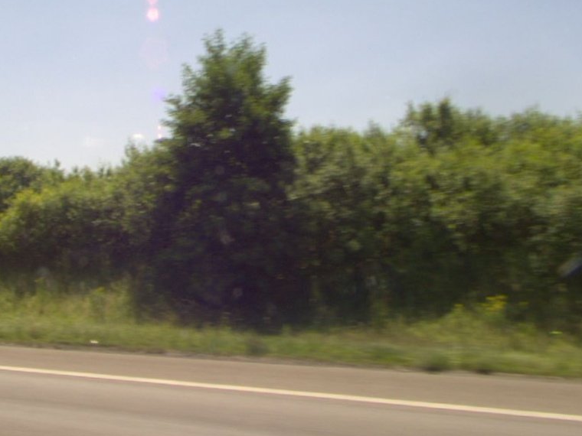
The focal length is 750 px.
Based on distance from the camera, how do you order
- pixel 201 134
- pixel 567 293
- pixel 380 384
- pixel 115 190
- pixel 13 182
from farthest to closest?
pixel 13 182 > pixel 115 190 > pixel 201 134 > pixel 567 293 > pixel 380 384

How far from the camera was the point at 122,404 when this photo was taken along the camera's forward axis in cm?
820

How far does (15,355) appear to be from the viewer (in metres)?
12.8

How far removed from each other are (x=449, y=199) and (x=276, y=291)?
5.28m

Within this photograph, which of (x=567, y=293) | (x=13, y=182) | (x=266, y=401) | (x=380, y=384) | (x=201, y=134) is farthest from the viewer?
(x=13, y=182)

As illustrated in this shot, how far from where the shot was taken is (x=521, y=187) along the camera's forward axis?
19.3 meters

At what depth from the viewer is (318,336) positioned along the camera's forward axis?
682 inches

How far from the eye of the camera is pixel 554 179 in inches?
813

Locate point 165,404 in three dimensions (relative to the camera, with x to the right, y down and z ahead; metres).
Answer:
(-1.43, 2.04, 8.37)

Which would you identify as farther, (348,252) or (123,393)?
(348,252)

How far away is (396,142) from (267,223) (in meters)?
5.24

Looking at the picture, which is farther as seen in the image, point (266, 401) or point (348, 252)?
point (348, 252)

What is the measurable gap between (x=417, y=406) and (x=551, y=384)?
347 cm

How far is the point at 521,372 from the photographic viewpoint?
12.1 meters

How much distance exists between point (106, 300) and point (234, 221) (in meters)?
5.60

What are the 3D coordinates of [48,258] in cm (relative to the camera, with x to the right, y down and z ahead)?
(-893, 140, 2669)

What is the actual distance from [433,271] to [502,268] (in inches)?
69.6

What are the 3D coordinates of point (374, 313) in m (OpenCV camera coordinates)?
(1.99, 2.26, 19.03)

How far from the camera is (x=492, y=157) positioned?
65.6 ft

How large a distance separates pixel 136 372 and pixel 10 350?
4002 millimetres

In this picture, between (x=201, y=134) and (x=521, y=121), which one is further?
(x=521, y=121)

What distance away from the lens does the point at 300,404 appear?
868 centimetres

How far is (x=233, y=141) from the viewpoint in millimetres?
20836
